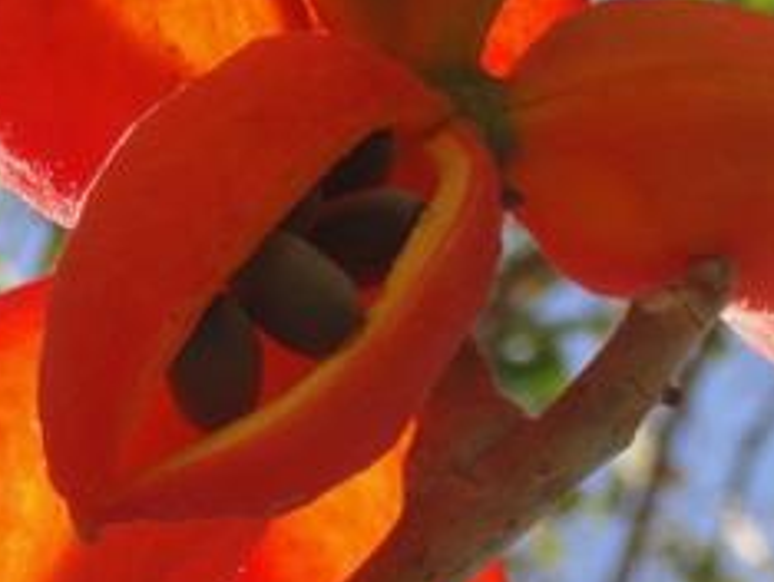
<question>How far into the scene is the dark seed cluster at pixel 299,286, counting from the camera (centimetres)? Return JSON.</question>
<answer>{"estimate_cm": 52.3}</answer>
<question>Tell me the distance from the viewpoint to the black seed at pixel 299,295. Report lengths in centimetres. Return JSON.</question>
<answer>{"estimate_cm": 52.3}</answer>
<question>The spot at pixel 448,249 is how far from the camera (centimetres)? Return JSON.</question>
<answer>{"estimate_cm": 51.6}</answer>
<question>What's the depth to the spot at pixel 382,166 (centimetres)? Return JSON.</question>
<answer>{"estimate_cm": 55.2}</answer>
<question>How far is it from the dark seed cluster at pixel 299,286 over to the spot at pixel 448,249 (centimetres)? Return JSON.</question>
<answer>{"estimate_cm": 2.0}</answer>
